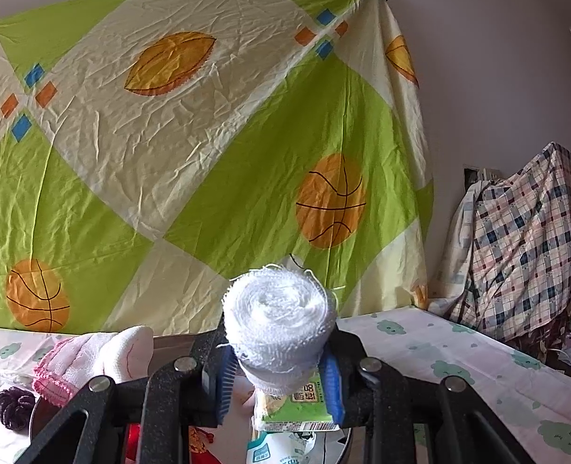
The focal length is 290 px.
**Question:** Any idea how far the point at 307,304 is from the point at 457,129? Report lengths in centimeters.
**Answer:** Approximately 72.1 cm

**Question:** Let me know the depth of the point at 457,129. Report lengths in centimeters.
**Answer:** Approximately 59.8 cm

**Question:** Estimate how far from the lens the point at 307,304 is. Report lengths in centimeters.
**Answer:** Approximately 8.7 cm

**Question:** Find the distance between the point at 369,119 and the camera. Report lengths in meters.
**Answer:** Approximately 0.504 m

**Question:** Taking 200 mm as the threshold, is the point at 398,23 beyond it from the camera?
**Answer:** Yep

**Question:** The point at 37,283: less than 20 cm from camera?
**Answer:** Nope

